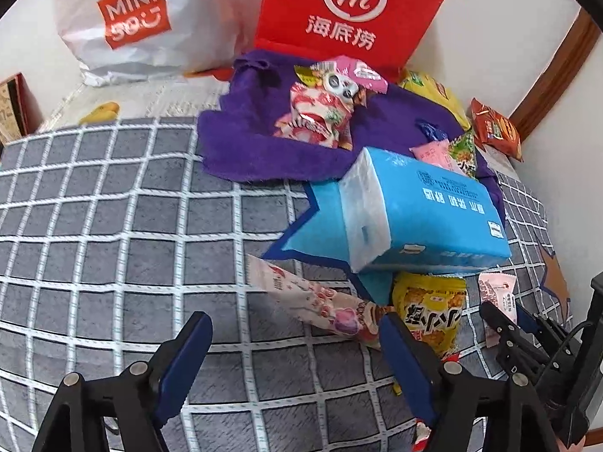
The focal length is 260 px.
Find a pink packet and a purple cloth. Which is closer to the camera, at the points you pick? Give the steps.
Pink packet: pixel (316, 305), depth ≈ 14.0 cm
Purple cloth: pixel (240, 149), depth ≈ 18.1 cm
Depths: 14.0 < 18.1
Closer to the camera: pink packet
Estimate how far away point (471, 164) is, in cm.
25.9
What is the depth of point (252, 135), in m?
0.182
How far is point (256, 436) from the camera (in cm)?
12.2
